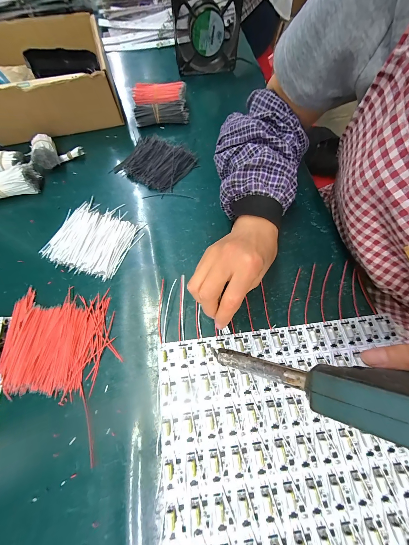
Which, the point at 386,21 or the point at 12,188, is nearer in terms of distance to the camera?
the point at 386,21

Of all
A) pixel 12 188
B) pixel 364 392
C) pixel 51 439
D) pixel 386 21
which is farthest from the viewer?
pixel 12 188

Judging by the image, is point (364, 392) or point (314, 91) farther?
point (314, 91)

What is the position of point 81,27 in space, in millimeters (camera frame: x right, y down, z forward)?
(-209, -416, 357)

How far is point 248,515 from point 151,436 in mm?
114

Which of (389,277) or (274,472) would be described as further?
(389,277)

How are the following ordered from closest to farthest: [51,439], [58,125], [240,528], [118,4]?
[240,528], [51,439], [58,125], [118,4]

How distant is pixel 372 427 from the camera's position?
115mm

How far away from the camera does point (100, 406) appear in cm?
22.8

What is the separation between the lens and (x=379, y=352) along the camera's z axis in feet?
0.541

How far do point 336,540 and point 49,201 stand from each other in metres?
0.522

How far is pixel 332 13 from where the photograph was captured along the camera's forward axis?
7.26 inches

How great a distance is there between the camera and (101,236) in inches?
11.69

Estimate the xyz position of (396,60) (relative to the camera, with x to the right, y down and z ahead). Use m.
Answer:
(0.147, -0.163, 0.161)

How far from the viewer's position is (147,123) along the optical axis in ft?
1.240

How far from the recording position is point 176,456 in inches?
8.30

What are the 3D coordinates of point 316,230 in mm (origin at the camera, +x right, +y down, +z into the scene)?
(166, -62, 310)

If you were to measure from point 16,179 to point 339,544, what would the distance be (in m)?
0.556

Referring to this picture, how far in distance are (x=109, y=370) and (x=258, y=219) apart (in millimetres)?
246

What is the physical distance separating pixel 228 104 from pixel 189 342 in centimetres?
56.6

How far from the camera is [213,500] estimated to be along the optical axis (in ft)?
0.651

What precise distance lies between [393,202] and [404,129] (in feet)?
0.172

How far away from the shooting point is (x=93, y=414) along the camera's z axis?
0.737ft
